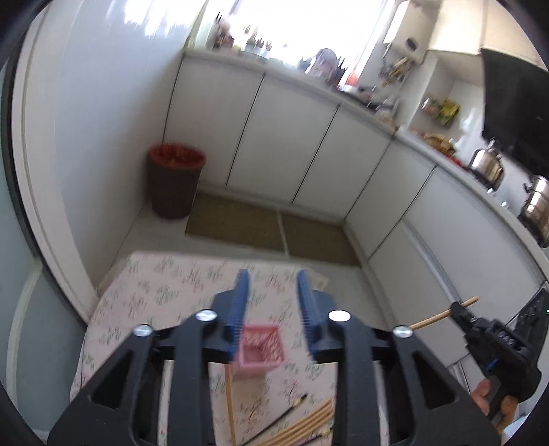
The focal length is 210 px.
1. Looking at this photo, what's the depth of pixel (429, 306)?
25.8 inches
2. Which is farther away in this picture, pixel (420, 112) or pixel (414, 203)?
pixel (420, 112)
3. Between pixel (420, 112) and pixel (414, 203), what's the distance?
34.8 inches
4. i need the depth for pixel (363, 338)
2.5 inches
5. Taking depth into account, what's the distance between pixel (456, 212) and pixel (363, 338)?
35.5 inches
